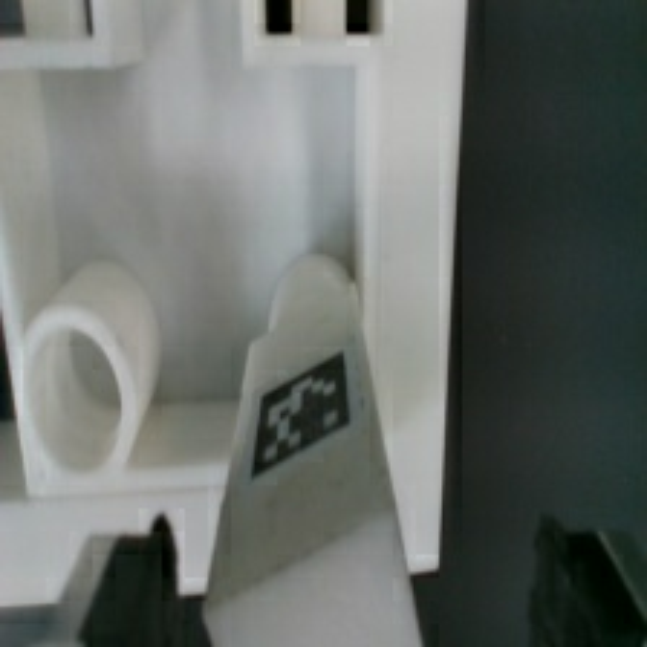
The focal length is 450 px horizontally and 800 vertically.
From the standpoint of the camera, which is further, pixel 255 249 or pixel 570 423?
pixel 570 423

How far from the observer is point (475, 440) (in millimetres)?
172

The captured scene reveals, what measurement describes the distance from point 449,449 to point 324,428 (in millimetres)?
92

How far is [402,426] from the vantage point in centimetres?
13.9

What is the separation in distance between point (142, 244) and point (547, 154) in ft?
0.443

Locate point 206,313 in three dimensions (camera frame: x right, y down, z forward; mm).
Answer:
(-41, -1, 155)

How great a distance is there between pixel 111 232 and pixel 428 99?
10.2 centimetres

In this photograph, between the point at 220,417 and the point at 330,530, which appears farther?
the point at 220,417

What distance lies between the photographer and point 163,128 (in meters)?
0.143

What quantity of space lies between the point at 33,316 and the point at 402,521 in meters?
0.115

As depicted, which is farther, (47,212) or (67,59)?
(47,212)

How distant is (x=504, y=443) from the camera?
0.567 feet

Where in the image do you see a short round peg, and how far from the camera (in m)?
[88, 362], 0.154 m

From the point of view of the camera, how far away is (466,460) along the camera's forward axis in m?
0.173

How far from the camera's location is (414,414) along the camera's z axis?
0.455 ft

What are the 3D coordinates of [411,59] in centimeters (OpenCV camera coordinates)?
(2.2, -3.8, 12.0)

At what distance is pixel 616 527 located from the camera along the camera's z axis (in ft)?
0.601

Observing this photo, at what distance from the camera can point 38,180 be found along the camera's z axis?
0.137 metres
